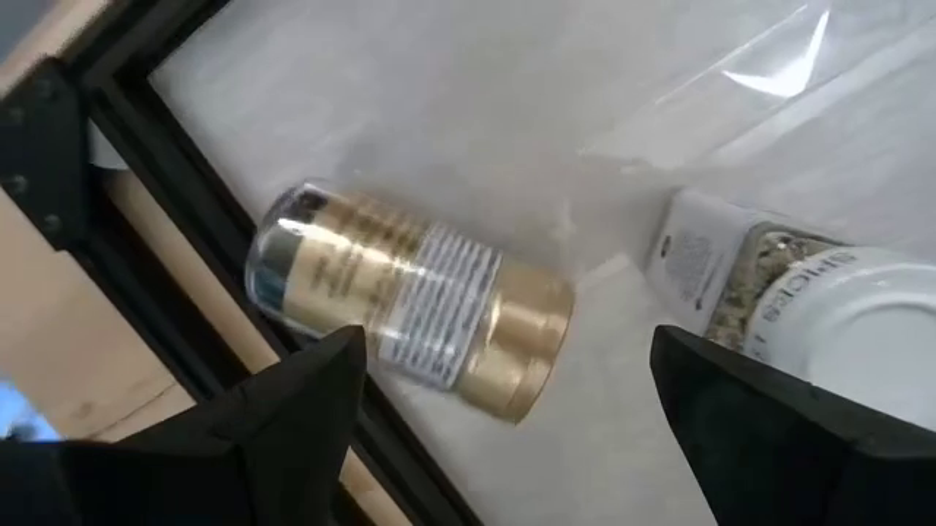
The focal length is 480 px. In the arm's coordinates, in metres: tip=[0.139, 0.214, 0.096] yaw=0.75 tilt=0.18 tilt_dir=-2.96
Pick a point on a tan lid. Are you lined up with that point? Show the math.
Tan lid: at (516, 336)
Going straight down, the gripper lands at: (526, 280)
Error right in the image ≈ -0.002 m
Error up in the image ≈ -0.016 m
Image right, in the arm's axes = (cos(yaw), sin(yaw)) = (cos(0.75), sin(0.75)) = (0.732, 0.682)
Image up, in the arm's axes = (-sin(yaw), cos(yaw)) = (-0.682, 0.732)
Move = error right · image right + error up · image up = -0.002 · (0.732, 0.682) + (-0.016) · (-0.682, 0.732) = (0.009, -0.013) m
Goal = tip + move = (0.139, 0.214) + (0.009, -0.013) = (0.148, 0.201) m
Length of the move = √(0.009² + (-0.013)²) = 0.016 m
Lined up (within 0.02 m)? 0.016 < 0.02, so yes
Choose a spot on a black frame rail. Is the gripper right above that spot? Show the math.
Black frame rail: at (176, 190)
Going straight down, the gripper lands at: (526, 280)
Error right in the image ≈ -0.156 m
Error up in the image ≈ 0.028 m
Image right, in the arm's axes = (cos(yaw), sin(yaw)) = (cos(0.75), sin(0.75)) = (0.732, 0.682)
Image up, in the arm's axes = (-sin(yaw), cos(yaw)) = (-0.682, 0.732)
Move = error right · image right + error up · image up = -0.156 · (0.732, 0.682) + 0.028 · (-0.682, 0.732) = (-0.133, -0.086) m
Goal = tip + move = (0.139, 0.214) + (-0.133, -0.086) = (0.006, 0.128) m
Length of the move = √((-0.133)² + (-0.086)²) = 0.158 m
Lined up (within 0.02 m)? 0.158 ≥ 0.02, so no
